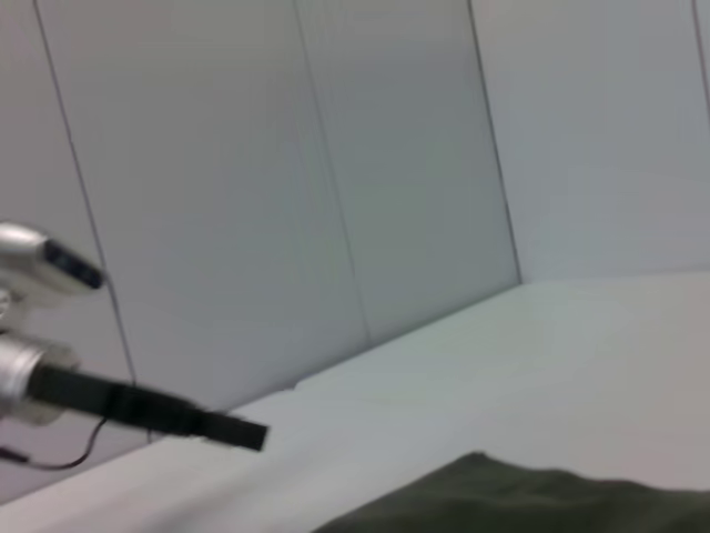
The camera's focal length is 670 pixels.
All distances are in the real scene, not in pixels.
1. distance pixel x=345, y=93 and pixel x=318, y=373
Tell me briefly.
The distance separating pixel x=345, y=93 and pixel x=318, y=373 is roughly 454 mm.
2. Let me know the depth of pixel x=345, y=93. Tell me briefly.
The camera sees pixel x=345, y=93 at a depth of 1102 mm.
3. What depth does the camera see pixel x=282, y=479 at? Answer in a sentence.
Seen from the camera, pixel x=282, y=479 lies at a depth of 644 mm.
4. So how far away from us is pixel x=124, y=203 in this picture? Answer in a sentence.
Seen from the camera, pixel x=124, y=203 lies at a depth of 868 mm.
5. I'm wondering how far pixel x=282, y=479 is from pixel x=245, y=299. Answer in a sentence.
A string stretched from pixel x=245, y=299 to pixel x=282, y=479 would measure 372 mm.
